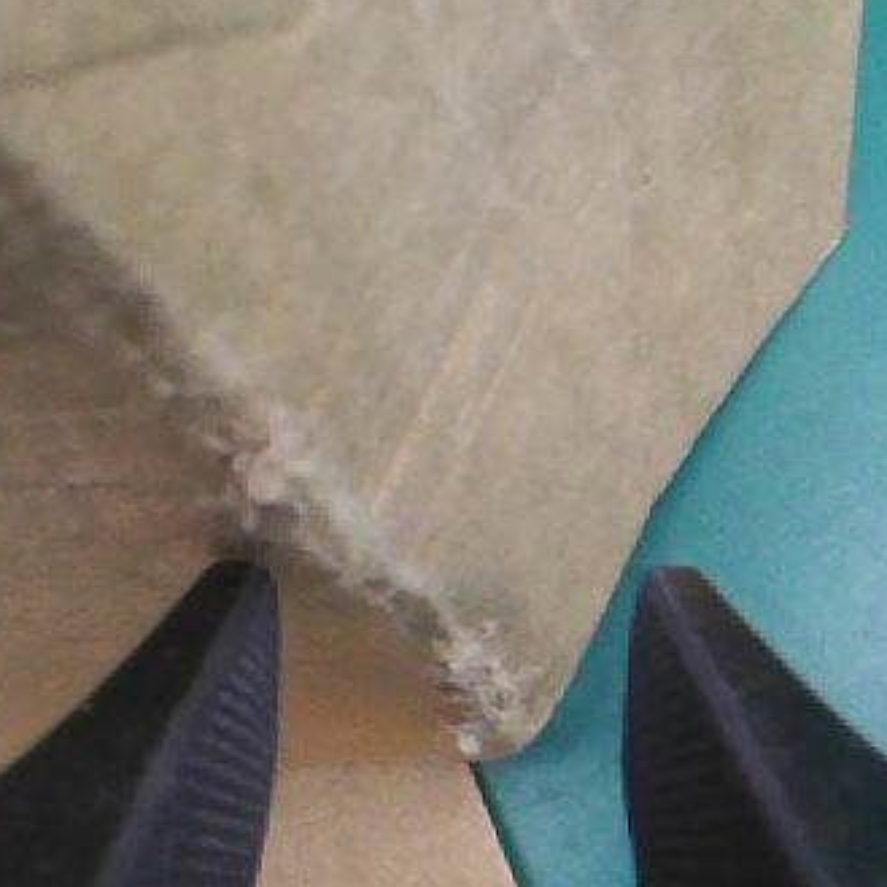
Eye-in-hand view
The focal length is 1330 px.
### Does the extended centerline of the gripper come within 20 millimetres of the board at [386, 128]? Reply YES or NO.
NO

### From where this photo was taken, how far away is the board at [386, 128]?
around 106 millimetres

